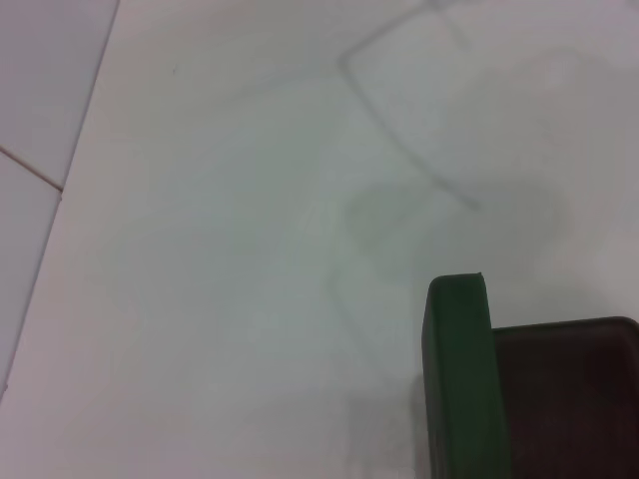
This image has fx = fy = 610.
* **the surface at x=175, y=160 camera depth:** 43.1 centimeters.
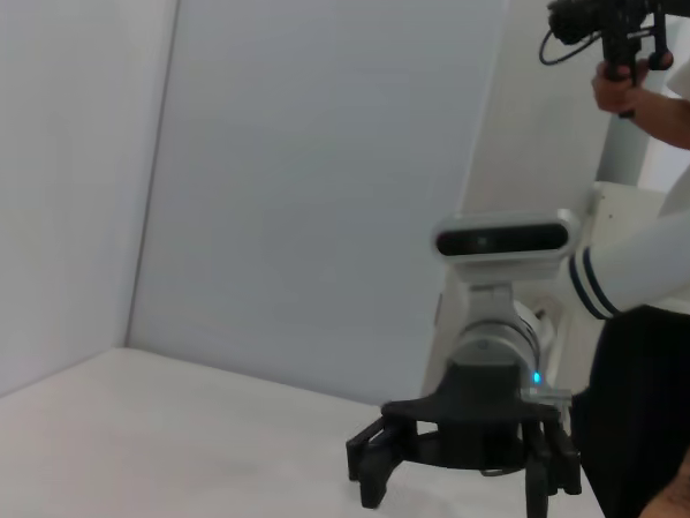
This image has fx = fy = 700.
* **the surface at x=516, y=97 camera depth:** 180.9 centimeters.
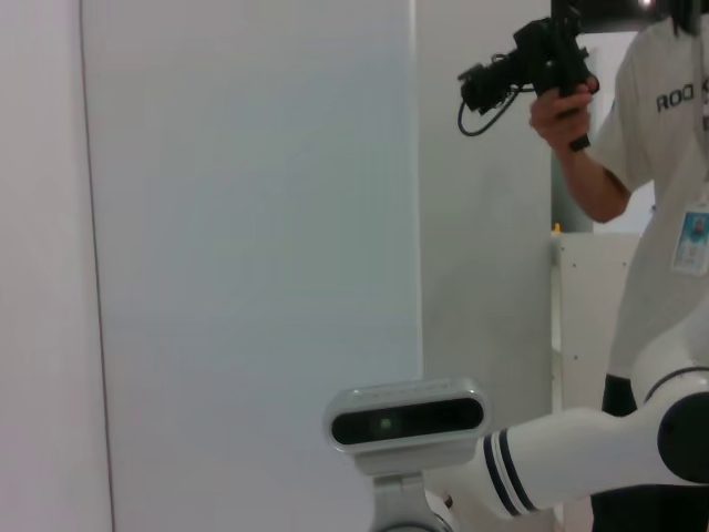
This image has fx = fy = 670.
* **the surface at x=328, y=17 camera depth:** 77.8 centimeters.
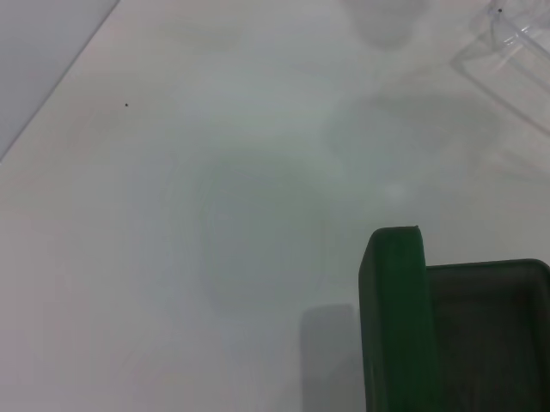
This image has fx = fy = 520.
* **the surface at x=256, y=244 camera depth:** 30.2 centimeters.
